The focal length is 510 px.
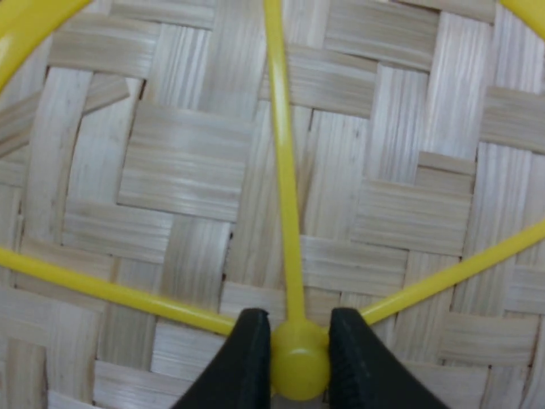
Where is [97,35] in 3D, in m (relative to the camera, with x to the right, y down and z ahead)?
(-0.044, -0.043, 0.130)

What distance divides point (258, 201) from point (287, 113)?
0.023m

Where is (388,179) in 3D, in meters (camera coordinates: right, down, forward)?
(0.029, -0.006, 0.128)

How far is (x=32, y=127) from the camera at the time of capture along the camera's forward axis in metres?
0.129

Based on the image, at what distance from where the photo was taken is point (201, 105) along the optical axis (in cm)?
12.8

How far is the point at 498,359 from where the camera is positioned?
0.423 feet

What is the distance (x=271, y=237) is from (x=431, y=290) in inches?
1.64

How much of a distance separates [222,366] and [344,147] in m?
0.063

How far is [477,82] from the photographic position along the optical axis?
0.130 meters

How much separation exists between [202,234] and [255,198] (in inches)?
0.61

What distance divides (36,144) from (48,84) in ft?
0.050

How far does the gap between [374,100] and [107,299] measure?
0.083 meters

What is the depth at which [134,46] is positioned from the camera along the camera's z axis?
0.130 metres

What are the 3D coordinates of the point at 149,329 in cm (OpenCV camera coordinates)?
(-3.1, 3.1, 12.8)

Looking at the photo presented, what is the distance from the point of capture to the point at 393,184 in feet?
0.418

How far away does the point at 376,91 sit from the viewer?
129 millimetres

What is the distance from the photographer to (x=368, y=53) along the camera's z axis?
0.427 ft

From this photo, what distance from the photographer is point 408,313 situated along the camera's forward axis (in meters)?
0.128
